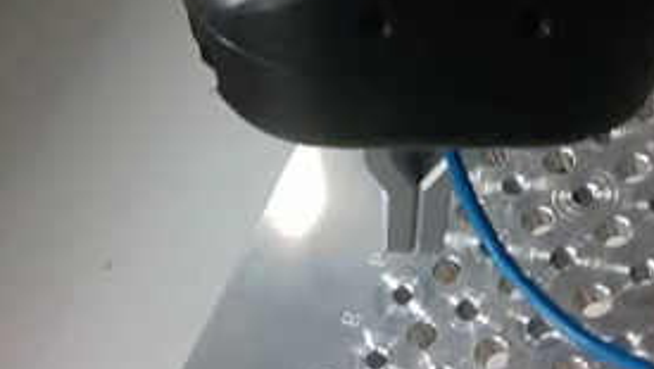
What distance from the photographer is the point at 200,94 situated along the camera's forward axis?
145.2cm

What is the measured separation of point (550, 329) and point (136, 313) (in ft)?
3.606

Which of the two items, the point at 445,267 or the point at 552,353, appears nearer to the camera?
the point at 552,353

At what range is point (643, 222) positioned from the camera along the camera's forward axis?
182 mm

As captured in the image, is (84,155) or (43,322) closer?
(43,322)

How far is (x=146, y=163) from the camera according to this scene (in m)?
1.407

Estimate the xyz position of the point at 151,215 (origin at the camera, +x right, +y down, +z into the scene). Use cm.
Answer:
(-31.6, 5.6, 131.6)

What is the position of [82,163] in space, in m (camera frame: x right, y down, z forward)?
(-0.499, -0.043, 1.503)

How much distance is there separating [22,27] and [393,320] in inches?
79.01

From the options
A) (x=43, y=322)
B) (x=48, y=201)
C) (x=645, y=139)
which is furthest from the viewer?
(x=48, y=201)

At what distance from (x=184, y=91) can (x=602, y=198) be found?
1356 millimetres

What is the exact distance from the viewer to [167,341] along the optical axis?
113.3 cm

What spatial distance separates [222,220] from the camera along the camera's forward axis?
48.36 inches

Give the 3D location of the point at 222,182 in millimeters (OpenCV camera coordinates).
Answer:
(-184, -4, 1279)

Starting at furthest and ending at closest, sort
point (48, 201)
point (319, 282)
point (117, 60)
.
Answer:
point (117, 60) → point (48, 201) → point (319, 282)

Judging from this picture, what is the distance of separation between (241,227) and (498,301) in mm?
1028

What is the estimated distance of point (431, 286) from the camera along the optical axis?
0.653 feet

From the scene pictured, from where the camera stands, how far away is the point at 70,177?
1495 mm

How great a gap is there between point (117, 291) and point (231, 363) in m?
1.090

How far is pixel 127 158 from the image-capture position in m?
1.443

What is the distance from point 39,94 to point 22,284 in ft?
1.791

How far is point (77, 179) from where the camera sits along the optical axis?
1480mm
